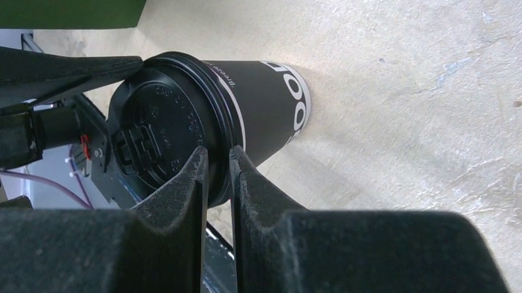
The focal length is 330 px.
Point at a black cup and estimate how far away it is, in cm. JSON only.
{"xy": [217, 105], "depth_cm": 15.3}
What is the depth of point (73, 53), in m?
0.53
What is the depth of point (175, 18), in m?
0.33
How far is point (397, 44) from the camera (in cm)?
19.0
